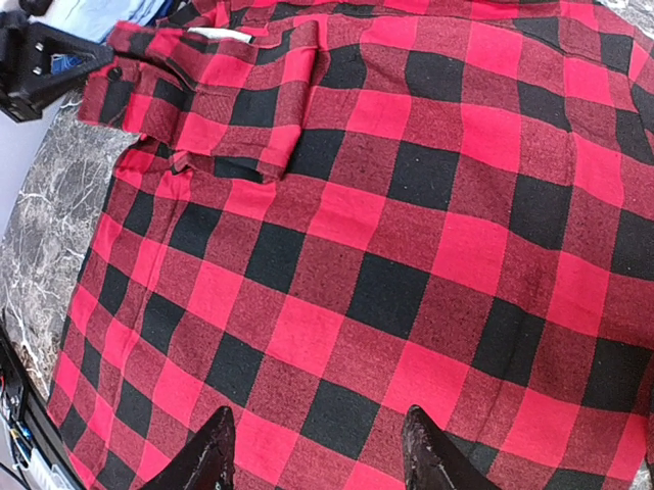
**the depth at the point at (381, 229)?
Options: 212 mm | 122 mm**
212 mm

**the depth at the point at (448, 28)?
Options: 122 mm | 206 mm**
206 mm

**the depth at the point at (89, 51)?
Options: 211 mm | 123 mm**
211 mm

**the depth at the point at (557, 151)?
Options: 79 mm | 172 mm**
172 mm

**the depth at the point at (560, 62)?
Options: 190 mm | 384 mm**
190 mm

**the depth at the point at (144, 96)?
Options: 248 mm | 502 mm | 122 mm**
248 mm

